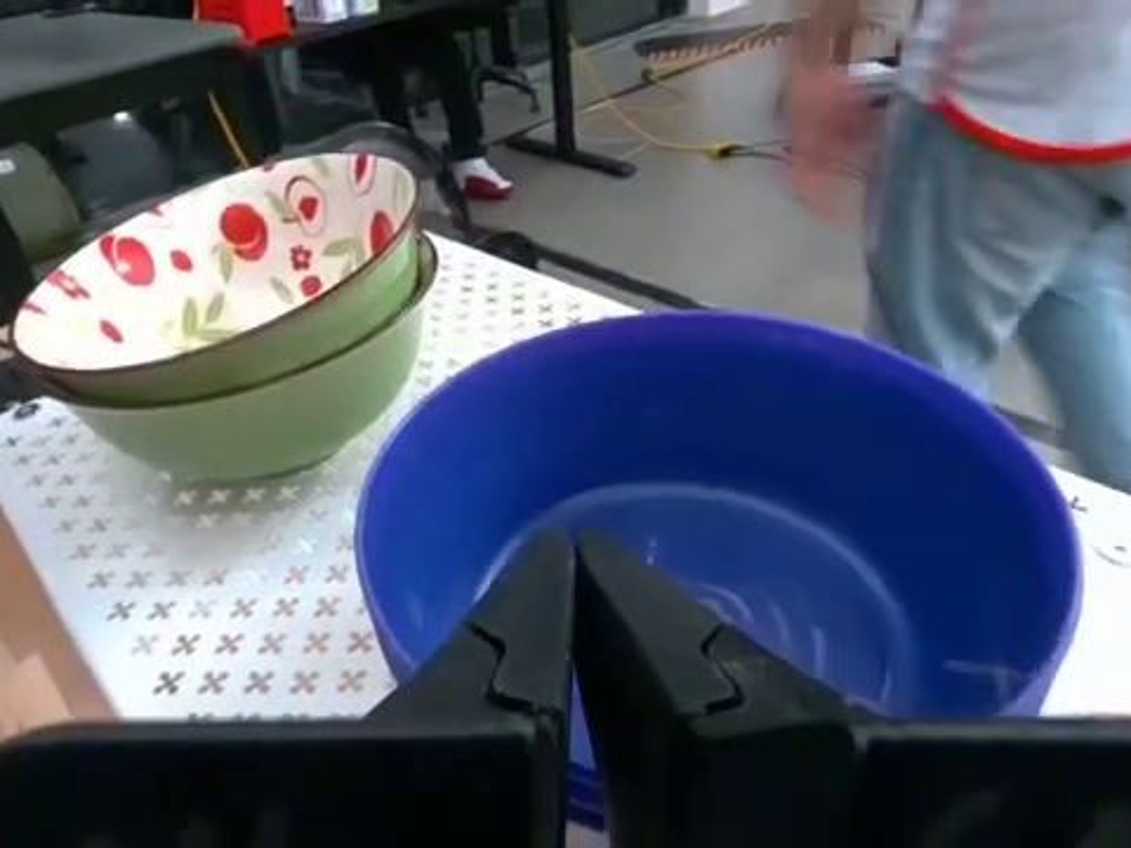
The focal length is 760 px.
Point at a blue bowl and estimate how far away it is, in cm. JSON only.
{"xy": [790, 467], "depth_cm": 17.6}
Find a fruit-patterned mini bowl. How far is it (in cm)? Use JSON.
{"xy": [241, 281], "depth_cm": 27.1}
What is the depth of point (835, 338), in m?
0.165
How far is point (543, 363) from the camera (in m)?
0.182
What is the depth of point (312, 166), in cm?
26.1
